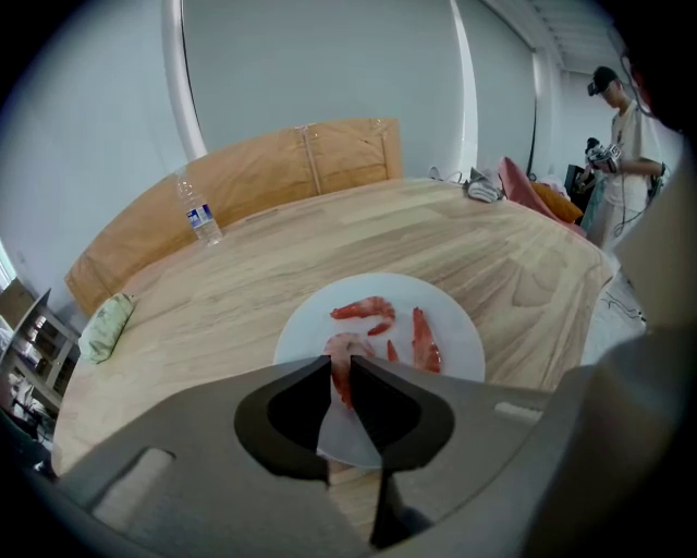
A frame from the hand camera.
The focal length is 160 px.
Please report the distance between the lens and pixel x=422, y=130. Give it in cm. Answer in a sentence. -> The image puts pixel x=422, y=130 at a depth of 82.3 cm.
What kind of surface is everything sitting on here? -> Things are sitting on a light wooden tabletop with a visible grain.
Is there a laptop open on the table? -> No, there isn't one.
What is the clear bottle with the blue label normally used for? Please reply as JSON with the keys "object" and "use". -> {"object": "clear plastic bottle", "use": "holding a drink such as water"}
